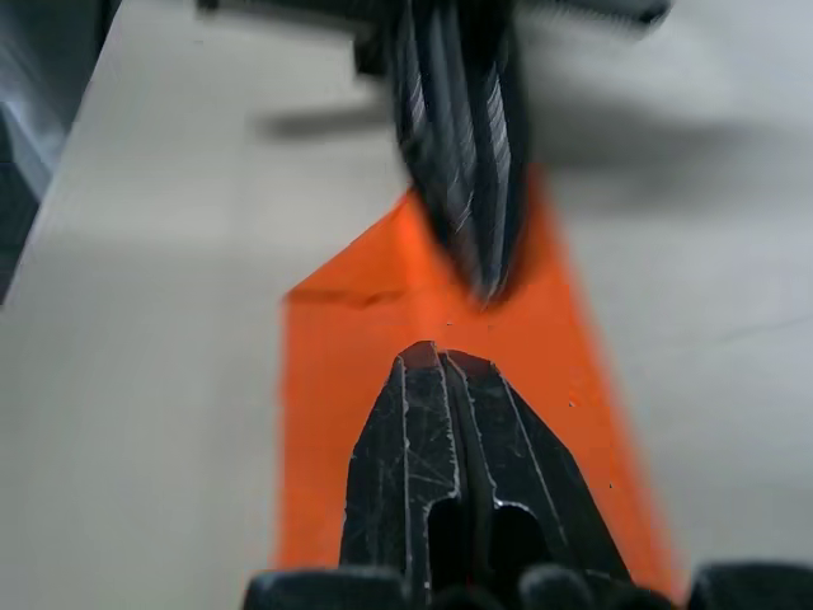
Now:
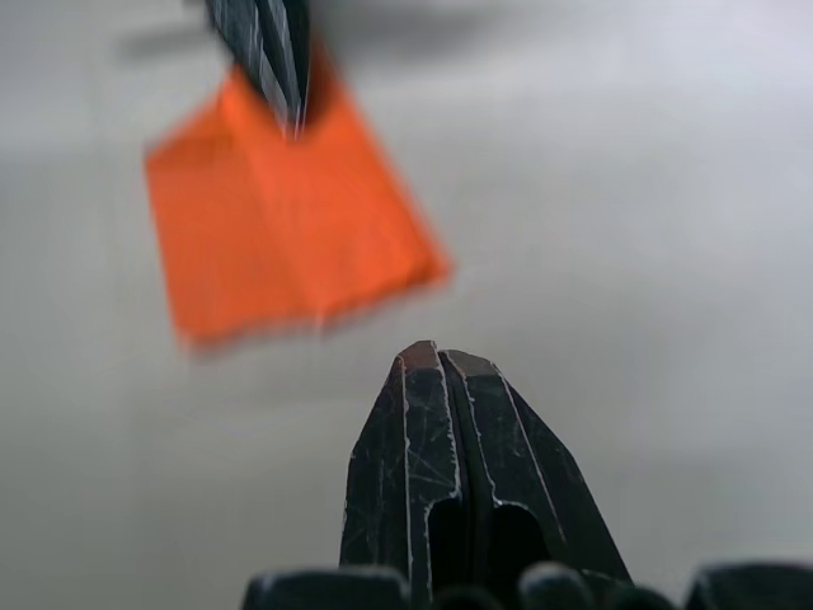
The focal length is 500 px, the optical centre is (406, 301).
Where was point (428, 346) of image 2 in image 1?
on the gripper
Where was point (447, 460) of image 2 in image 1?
on the gripper
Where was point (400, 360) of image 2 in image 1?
on the gripper
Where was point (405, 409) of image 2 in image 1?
on the gripper
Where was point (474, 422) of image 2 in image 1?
on the gripper
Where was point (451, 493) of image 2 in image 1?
on the gripper
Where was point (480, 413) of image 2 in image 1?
on the gripper
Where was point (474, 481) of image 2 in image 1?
on the gripper
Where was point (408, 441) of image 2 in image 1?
on the gripper
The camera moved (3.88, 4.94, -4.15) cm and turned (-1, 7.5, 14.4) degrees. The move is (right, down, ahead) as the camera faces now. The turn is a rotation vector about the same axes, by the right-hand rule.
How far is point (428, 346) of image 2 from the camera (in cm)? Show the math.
In image 1: it moves with the camera, so can't triangulate
Depth by eye ≈ 8.1 cm
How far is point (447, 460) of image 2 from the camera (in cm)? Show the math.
In image 1: it moves with the camera, so can't triangulate
Depth by eye ≈ 6.2 cm
